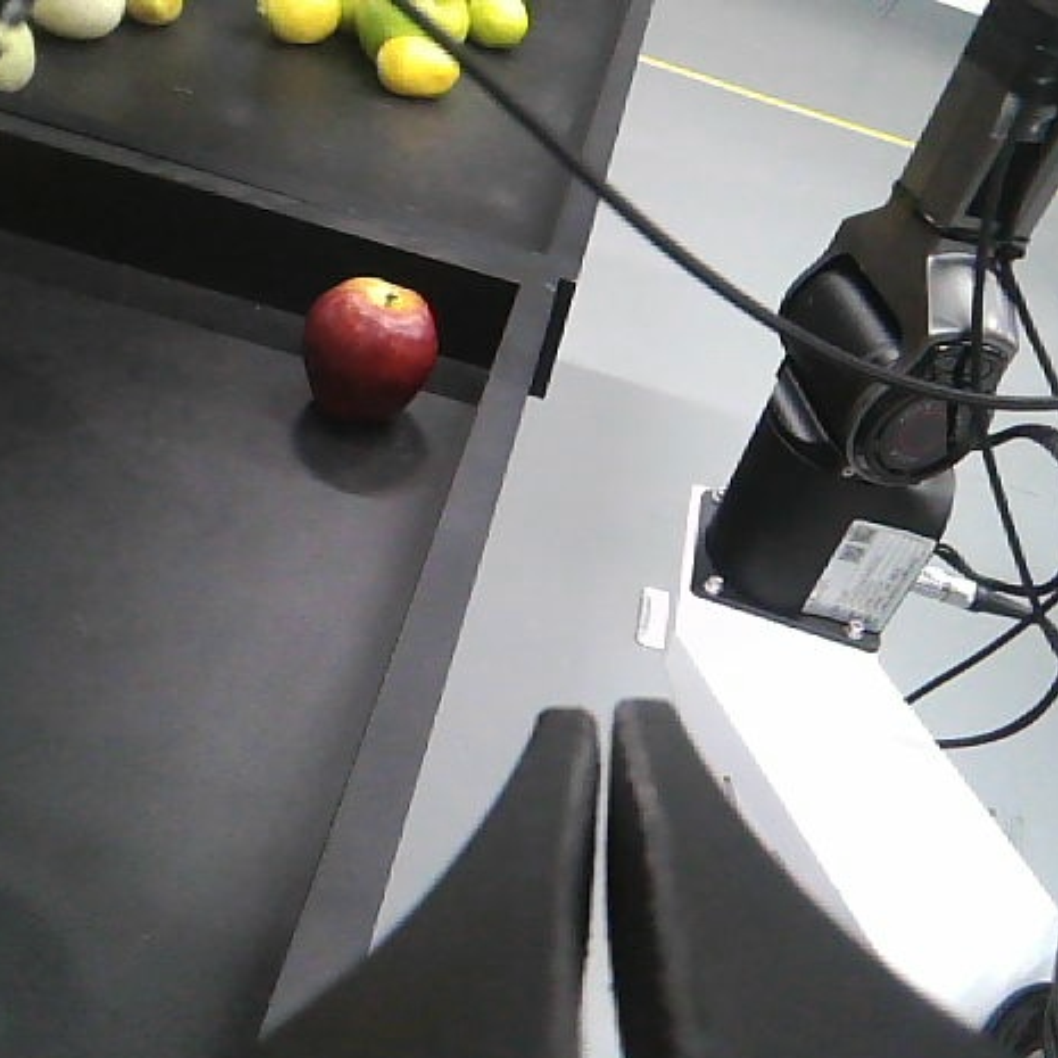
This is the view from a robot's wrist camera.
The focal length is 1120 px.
Moving at the same steady speed straight from the camera, which could the gripper reach last, the red apple or the yellow fruit @ (x=417, y=69)? -> the yellow fruit
If a point cloud filter discards everything nearer than a cutoff distance, which of the yellow fruit @ (x=417, y=69) or the red apple could survive while the other is cut? -> the yellow fruit
After turning the picture upside down, would the yellow fruit @ (x=417, y=69) end up nearer the bottom edge than the red apple? -> yes
The black tray @ (x=205, y=567) would linger in the frame longest under a pan in which direction, left or right? -> left
